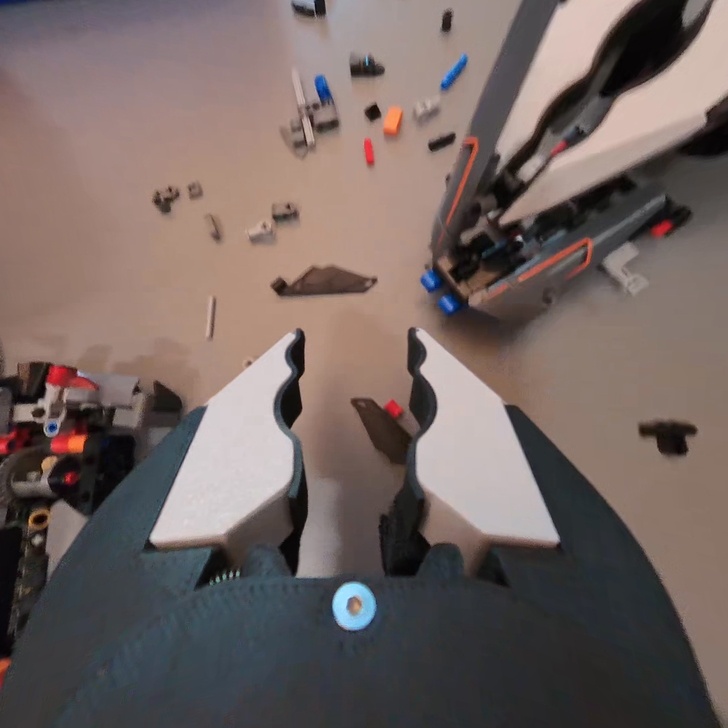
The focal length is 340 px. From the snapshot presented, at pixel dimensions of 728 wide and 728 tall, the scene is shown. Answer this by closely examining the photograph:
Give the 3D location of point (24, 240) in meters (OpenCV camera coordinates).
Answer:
(-0.216, -0.078, 0.213)

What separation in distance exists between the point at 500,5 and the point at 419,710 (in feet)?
1.115

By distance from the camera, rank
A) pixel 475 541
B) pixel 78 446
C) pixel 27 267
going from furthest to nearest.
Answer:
pixel 27 267, pixel 78 446, pixel 475 541

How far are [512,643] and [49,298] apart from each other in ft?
0.905

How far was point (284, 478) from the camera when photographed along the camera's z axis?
0.235ft

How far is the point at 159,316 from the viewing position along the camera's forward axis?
0.199m

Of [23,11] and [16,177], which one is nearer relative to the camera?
[16,177]

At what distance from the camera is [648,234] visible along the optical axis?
0.632 ft

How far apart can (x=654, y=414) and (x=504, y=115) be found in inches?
6.22

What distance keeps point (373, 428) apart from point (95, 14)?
0.352 metres

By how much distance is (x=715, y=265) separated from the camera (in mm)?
188

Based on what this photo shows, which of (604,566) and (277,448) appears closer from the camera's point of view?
(604,566)

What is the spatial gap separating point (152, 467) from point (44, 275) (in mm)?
217

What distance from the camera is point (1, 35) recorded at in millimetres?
246

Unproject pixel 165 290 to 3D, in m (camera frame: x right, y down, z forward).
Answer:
(-0.119, -0.043, 0.202)

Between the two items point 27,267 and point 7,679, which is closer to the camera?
point 7,679

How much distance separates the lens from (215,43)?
9.23 inches

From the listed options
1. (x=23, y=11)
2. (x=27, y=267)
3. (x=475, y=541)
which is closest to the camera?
(x=475, y=541)

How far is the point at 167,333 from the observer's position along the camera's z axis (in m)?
0.197

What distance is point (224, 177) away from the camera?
0.214 m

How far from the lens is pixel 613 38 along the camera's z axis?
4.84 inches

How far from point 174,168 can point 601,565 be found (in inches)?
10.88

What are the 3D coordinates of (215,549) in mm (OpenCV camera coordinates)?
(-27, 33, 60)
